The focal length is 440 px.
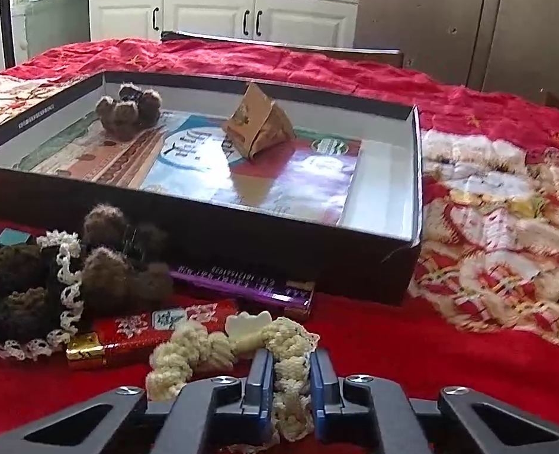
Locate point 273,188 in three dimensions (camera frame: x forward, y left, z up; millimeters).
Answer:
(296, 4, 26)

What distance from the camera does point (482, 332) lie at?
0.199m

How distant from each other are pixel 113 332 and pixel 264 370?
0.100m

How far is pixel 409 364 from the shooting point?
0.183 m

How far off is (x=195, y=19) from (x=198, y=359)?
1.944m

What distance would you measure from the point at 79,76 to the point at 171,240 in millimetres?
435

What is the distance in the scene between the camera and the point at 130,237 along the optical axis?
204 millimetres

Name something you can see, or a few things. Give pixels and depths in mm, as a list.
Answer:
- red candy bar (154, 329): 184 mm
- cream crochet scrunchie (188, 353): 144 mm
- purple bar (248, 285): 211 mm

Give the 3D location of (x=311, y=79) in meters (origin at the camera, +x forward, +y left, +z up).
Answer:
(0.515, -0.038, 0.179)

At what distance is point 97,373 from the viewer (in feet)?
0.555

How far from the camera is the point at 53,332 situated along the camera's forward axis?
0.549ft

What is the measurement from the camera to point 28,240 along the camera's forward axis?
23.4 centimetres

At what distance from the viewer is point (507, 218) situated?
11.37 inches

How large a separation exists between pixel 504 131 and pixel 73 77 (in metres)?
0.545

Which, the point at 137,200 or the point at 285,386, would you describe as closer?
the point at 285,386

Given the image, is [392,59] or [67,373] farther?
[392,59]

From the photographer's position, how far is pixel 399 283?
205mm

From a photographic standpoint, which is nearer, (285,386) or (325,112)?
(285,386)
